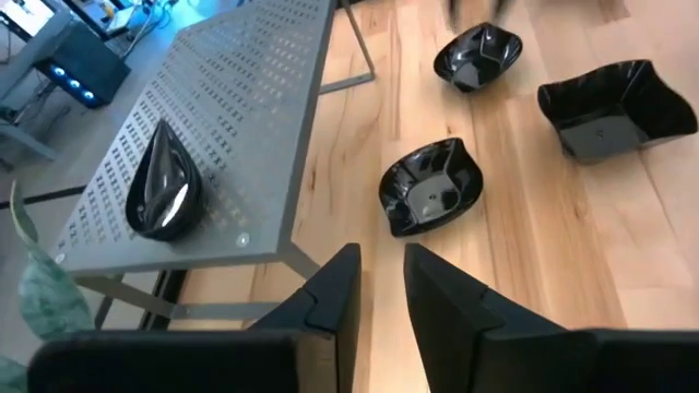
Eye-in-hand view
fingertips—the dark plate at (476,58) distance in inches? Leave out the unit. Answer: 13.5
tool tip to the small black dish at (430,187), distance please
Report lengths in inches. Leave out the unit. Answer: 8.8
